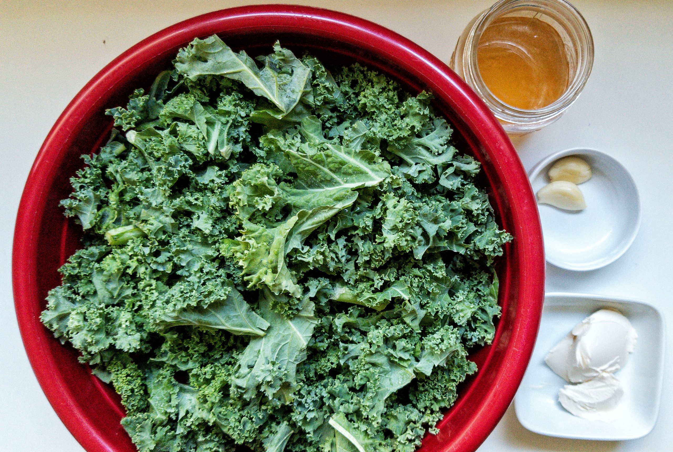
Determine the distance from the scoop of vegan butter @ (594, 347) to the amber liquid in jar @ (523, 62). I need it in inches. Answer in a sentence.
The estimated distance from the amber liquid in jar @ (523, 62) to the scoop of vegan butter @ (594, 347) is 7 inches.
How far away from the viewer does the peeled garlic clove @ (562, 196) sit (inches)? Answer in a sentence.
The distance from the camera to the peeled garlic clove @ (562, 196) comes out to 14 inches.
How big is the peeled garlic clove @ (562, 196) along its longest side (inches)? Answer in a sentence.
Physically, the peeled garlic clove @ (562, 196) is about 1 inch in length.
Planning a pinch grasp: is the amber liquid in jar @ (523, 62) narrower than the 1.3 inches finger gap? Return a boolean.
false
